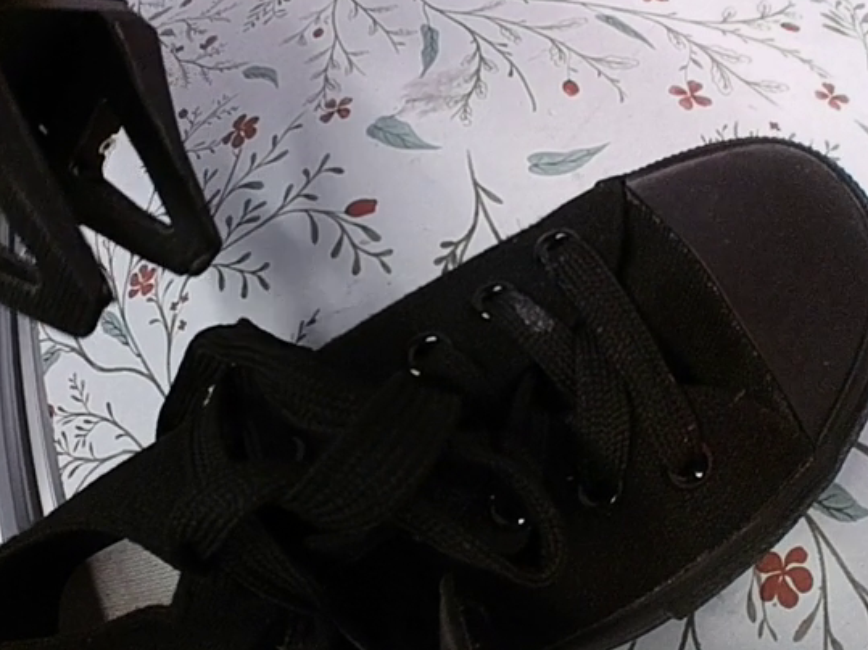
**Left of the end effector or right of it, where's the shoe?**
right

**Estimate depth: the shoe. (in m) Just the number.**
0.083

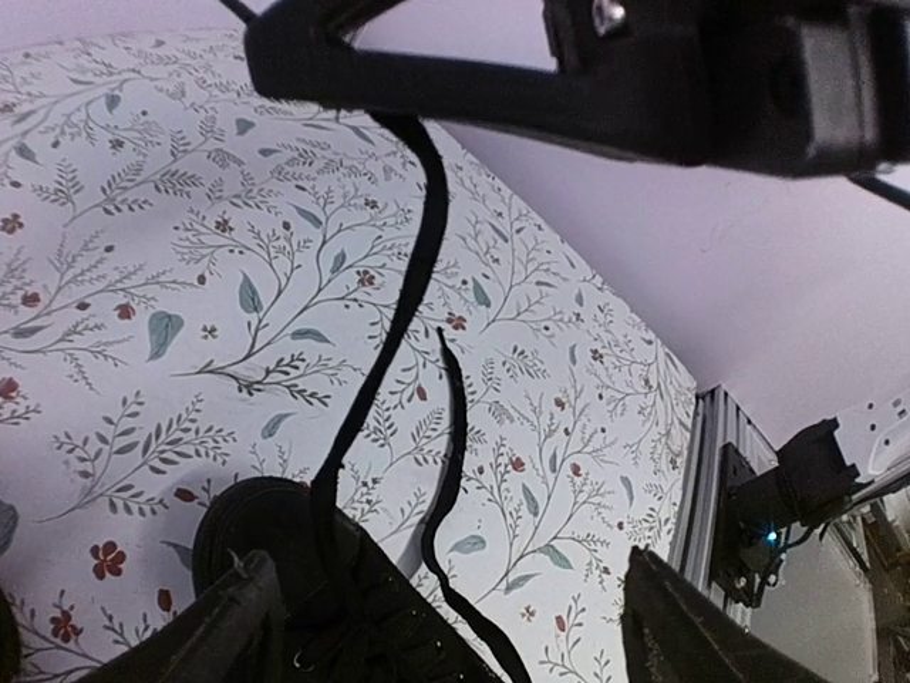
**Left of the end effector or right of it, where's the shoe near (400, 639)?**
left

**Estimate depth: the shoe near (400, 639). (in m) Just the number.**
0.157

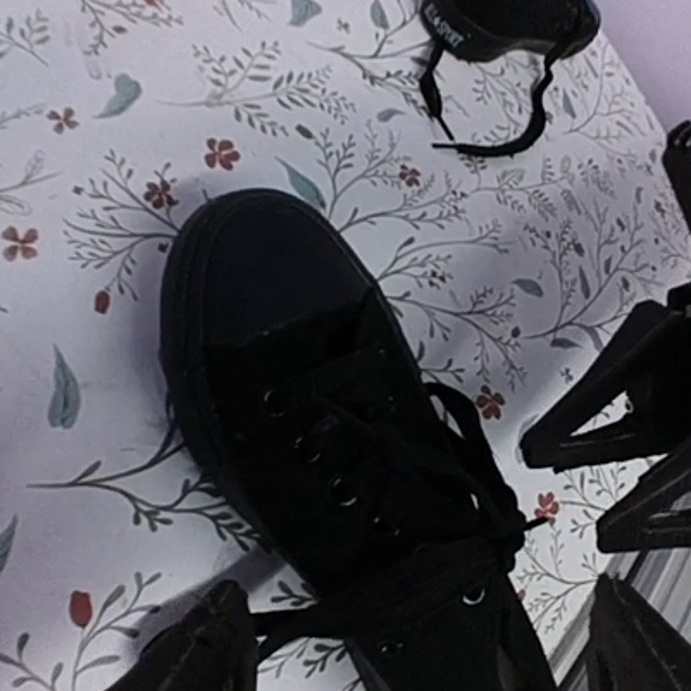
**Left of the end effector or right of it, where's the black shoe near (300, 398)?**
left

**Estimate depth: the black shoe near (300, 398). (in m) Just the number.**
0.166

